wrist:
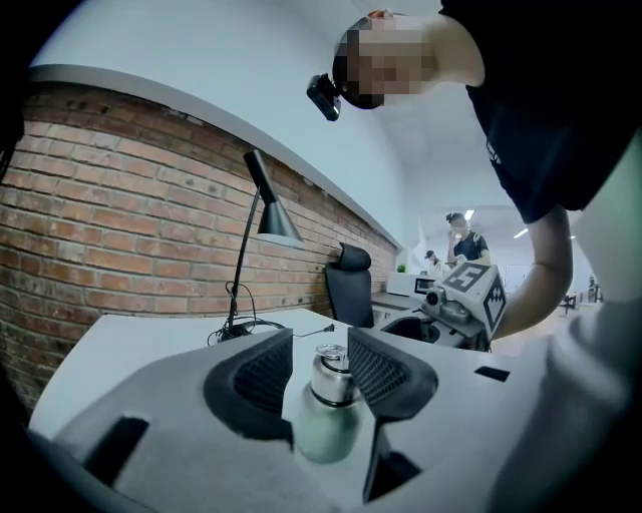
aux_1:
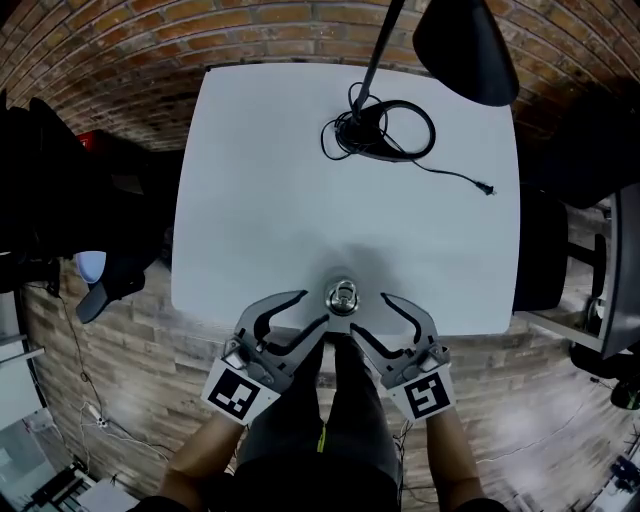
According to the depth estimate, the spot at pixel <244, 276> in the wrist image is 0.559 m from the camera.
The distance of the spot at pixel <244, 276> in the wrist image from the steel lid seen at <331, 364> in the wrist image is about 0.541 m.
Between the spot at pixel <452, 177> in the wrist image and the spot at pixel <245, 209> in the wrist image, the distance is 3.306 m.
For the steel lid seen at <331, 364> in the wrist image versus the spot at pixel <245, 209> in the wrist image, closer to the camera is the steel lid seen at <331, 364> in the wrist image.
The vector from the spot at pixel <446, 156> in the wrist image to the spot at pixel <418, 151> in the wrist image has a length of 0.547 m.
